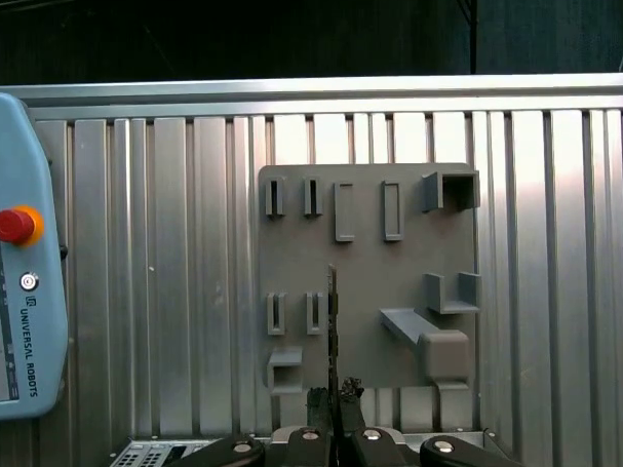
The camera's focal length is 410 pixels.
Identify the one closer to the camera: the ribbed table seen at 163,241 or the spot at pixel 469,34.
ribbed table seen at 163,241
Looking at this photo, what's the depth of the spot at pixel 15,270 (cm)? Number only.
35.5
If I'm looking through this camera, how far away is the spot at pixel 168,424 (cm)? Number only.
39.2
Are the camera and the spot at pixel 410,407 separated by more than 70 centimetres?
Nope.
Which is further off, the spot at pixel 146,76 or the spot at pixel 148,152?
spot at pixel 146,76
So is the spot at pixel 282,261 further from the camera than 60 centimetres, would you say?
Nope.
